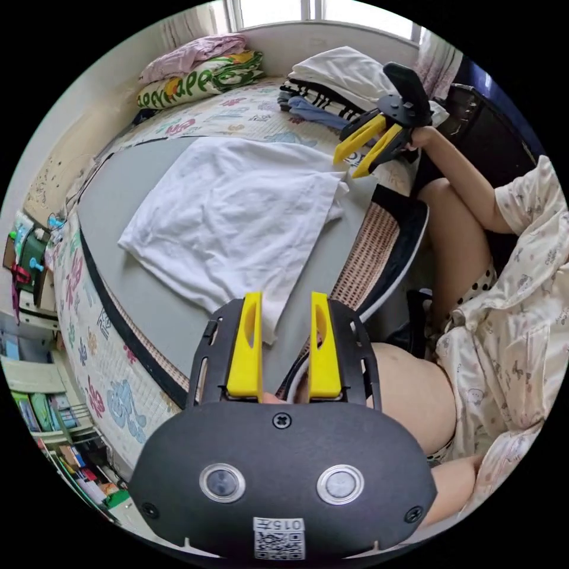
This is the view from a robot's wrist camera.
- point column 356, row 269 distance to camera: 33.4cm
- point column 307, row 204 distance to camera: 32.1cm
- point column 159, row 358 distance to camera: 31.8cm
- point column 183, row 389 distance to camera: 30.2cm
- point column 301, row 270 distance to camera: 32.9cm
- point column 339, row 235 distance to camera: 34.8cm
